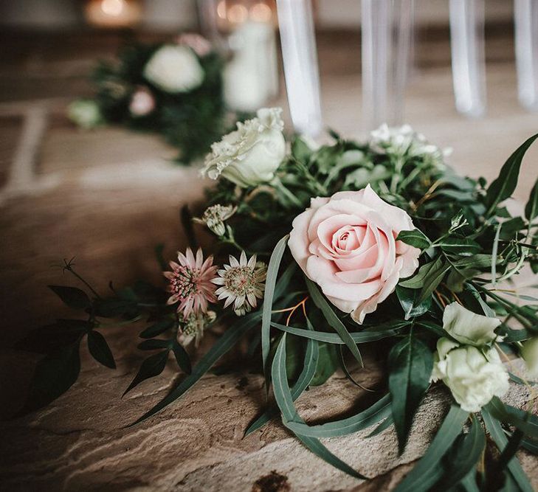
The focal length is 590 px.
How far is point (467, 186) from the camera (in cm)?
42.5
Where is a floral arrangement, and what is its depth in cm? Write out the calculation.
Location: (161, 94)
Edge pixels: (75, 100), (223, 96)
Size in pixels = sqrt((223 - 75)**2 + (100 - 96)**2) = 148 px
Actual size ~ 21.7 cm
Distance = focal length * actual size / size in pixels = 590 * 21.7 / 148 = 86.5 cm
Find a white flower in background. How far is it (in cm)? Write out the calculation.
Location: (249, 150)
Edge pixels: (211, 178), (283, 122)
Size in pixels = sqrt((283 - 211)**2 + (178 - 122)**2) = 91 px
Actual size ~ 5.7 cm
Distance = focal length * actual size / size in pixels = 590 * 5.7 / 91 = 37.0 cm
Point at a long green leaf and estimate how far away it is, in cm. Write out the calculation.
Location: (270, 302)
Edge pixels: (267, 390), (286, 234)
Size in pixels = sqrt((286 - 267)**2 + (390 - 234)**2) = 157 px
Actual size ~ 9.0 cm
Distance = focal length * actual size / size in pixels = 590 * 9.0 / 157 = 33.8 cm
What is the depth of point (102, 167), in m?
0.739
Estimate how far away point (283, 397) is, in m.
0.333
